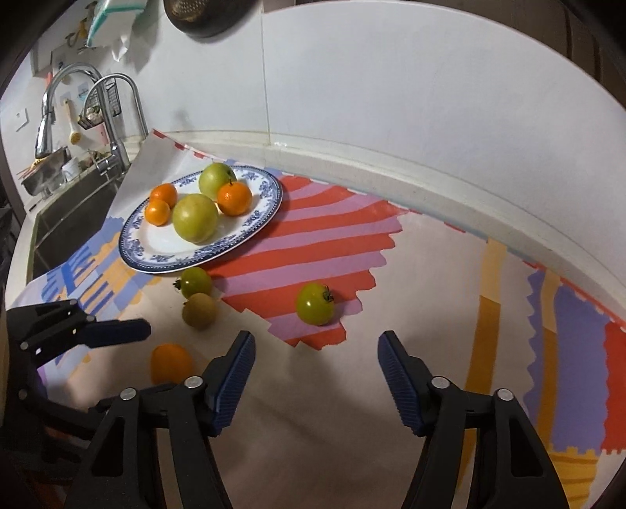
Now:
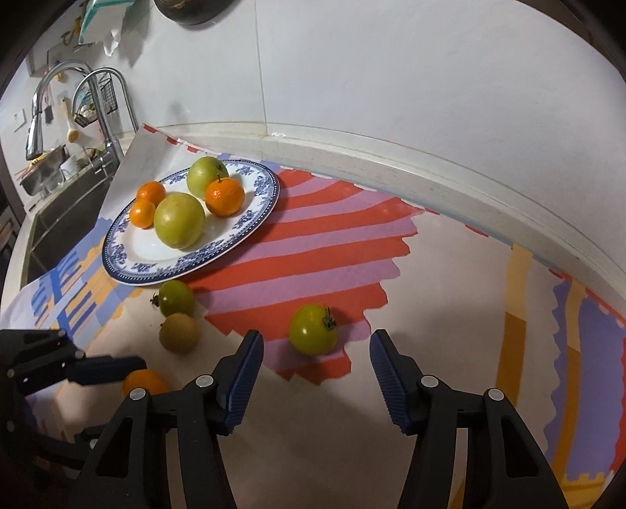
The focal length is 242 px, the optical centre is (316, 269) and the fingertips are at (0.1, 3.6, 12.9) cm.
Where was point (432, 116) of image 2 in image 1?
[417, 130]
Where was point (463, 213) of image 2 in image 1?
[443, 213]
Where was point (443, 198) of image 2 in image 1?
[425, 200]
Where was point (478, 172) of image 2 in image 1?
[458, 177]
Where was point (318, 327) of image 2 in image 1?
[319, 300]
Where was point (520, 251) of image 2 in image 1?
[495, 245]
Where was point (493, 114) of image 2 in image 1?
[471, 127]
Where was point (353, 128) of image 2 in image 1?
[349, 139]
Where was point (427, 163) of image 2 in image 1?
[412, 171]
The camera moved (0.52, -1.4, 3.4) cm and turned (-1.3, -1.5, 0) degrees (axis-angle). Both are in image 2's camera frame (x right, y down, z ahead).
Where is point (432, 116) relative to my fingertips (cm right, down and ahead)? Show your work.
Match in image 1: (417, 130)
Lens distortion: too large to triangulate
Estimated depth ~ 16.3 cm
Right of the camera ~ 10.2 cm
Down from the camera ~ -13.4 cm
Offset = (right, down, depth) - fingertips = (10.2, -13.4, 16.3) - (0.1, 3.6, 12.9) = (10.1, -17.0, 3.4) cm
Between the fingers? no
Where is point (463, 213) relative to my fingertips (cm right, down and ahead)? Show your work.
Match in image 1: (443, 213)
Lens distortion: too large to triangulate
Estimated depth ~ 19.3 cm
Right of the camera ~ 13.9 cm
Down from the camera ~ -5.3 cm
Offset = (right, down, depth) - fingertips = (13.9, -5.3, 19.3) - (0.1, 3.6, 12.9) = (13.8, -8.9, 6.4) cm
Between the fingers? no
